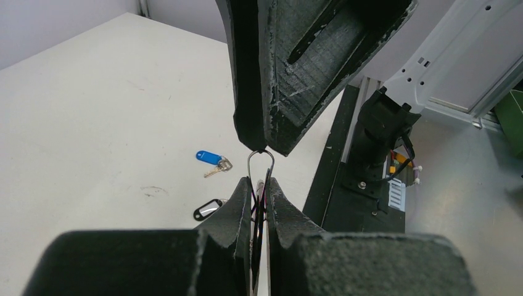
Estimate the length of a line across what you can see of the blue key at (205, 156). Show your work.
True size ≈ 4.3 cm
Edge pixels: (197, 153), (219, 161)
Size in pixels = √((219 - 197)² + (161 - 153)²) = 23 px
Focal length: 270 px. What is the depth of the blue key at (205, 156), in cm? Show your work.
Distance from the camera = focal length × true size / size in pixels = 270 × 4.3 / 23 = 50.5 cm
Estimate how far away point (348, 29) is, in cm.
11.2
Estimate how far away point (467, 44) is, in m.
0.356
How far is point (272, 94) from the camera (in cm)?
10.7
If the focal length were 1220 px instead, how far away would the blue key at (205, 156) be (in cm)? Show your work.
Distance from the camera = focal length × true size / size in pixels = 1220 × 4.3 / 23 = 228.1 cm
